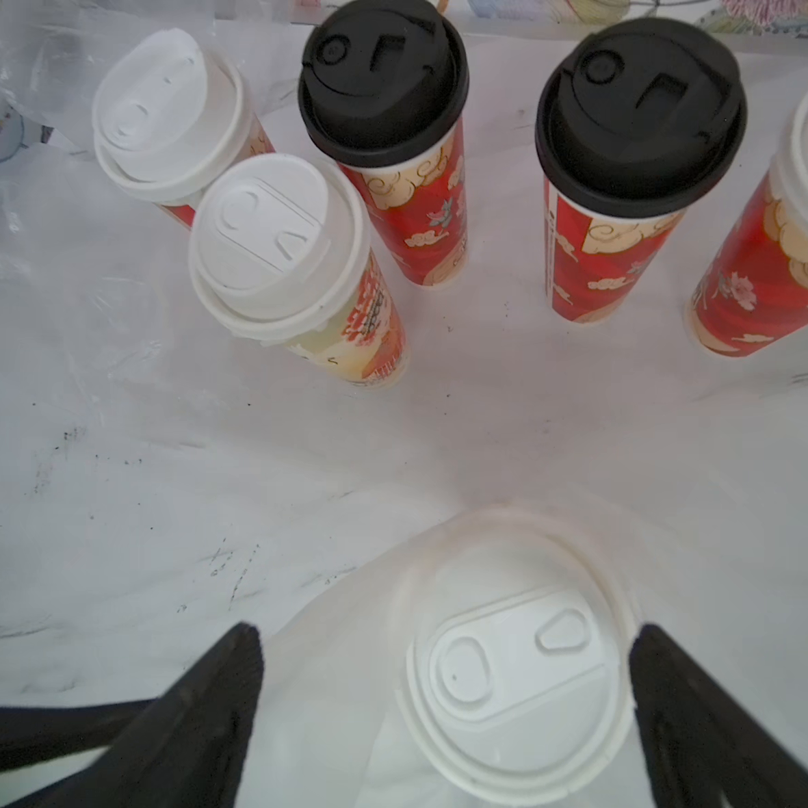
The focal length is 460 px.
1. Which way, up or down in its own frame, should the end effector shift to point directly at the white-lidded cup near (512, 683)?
down
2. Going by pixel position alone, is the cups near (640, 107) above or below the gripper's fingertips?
above
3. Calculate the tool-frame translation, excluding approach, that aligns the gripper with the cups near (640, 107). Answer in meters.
right 0.082, up 0.102
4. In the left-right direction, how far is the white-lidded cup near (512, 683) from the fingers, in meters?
right 0.022
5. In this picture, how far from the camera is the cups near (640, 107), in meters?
0.193
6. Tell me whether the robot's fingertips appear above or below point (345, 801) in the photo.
above
